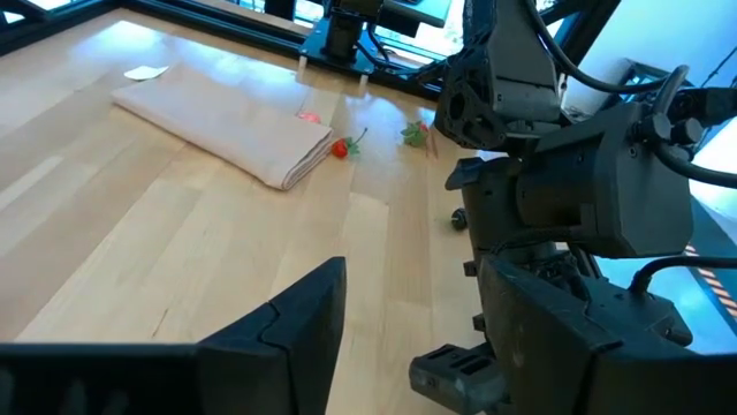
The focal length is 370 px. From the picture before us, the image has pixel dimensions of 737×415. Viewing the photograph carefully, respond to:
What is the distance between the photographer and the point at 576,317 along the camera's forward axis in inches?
2.63

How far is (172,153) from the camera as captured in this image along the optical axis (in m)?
0.390

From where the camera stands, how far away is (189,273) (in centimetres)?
29.6

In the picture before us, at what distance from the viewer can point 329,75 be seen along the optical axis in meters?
0.626

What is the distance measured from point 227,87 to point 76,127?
0.187m

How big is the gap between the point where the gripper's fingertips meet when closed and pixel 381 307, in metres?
0.224

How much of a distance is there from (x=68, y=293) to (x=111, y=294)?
26 millimetres

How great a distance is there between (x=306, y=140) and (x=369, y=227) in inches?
5.27

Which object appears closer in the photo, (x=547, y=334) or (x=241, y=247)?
(x=547, y=334)

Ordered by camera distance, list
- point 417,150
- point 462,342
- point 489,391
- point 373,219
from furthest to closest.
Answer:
point 417,150, point 373,219, point 462,342, point 489,391

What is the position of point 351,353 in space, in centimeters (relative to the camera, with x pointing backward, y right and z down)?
(-28.6, -1.5, 10.9)

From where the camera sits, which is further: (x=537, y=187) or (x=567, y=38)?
(x=567, y=38)

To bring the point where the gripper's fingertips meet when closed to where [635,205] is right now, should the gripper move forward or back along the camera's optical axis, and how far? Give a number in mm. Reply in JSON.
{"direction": "forward", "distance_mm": 82}

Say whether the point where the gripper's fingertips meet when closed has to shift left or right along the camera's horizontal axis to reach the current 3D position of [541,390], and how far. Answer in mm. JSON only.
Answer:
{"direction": "right", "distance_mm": 21}

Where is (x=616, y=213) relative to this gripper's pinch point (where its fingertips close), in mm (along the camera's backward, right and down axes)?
(-79, 115, -18)

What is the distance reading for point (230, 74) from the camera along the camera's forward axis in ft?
1.771

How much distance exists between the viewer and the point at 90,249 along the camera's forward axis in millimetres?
288

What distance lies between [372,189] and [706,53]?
10.467 ft

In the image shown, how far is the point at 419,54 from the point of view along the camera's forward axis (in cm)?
75.4

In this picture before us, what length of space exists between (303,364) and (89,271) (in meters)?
0.288

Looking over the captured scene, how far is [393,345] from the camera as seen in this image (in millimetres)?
301

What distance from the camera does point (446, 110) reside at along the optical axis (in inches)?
11.26

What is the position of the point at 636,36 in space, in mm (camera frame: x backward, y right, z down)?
(-2429, 1744, -1152)

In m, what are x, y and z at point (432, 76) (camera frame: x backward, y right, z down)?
(-0.636, 0.104, -0.230)

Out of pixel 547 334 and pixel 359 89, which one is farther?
pixel 359 89

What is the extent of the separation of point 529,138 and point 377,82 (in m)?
0.441

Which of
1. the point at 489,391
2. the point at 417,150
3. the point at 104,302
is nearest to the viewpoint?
the point at 489,391
